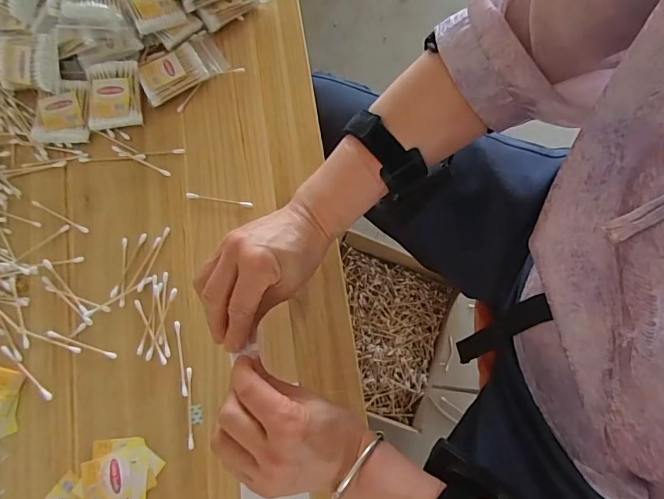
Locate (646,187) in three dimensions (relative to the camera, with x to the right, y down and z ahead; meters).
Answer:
(0.163, -0.032, 0.229)

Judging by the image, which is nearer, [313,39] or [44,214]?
[44,214]

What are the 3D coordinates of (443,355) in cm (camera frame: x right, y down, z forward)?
(22.8, 21.7, 90.2)

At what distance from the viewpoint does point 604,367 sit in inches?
11.20

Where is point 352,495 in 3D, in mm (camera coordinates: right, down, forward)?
(15, 180, 322)

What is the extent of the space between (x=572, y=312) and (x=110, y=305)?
41.0cm

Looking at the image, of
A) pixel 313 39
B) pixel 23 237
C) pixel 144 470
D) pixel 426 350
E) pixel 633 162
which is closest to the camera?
pixel 633 162

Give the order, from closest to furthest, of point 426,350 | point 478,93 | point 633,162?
point 633,162 → point 478,93 → point 426,350

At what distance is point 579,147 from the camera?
0.870ft

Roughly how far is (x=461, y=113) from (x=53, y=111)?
1.402 feet

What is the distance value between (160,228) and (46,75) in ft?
0.685

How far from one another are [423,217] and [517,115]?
147mm

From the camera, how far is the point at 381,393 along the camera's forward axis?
2.867ft

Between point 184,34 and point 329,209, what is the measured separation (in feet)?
1.036

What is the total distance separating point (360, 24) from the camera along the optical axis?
1.130 m

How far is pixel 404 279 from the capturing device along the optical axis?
930mm

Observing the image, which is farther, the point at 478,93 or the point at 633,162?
the point at 478,93

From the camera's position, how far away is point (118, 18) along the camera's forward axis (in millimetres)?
478

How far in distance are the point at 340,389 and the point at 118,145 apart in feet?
1.165

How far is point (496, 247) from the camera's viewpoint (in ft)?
1.431

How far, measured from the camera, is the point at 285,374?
16.89 inches

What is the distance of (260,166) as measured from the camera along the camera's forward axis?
48.7 cm

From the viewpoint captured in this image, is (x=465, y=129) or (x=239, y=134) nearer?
(x=465, y=129)
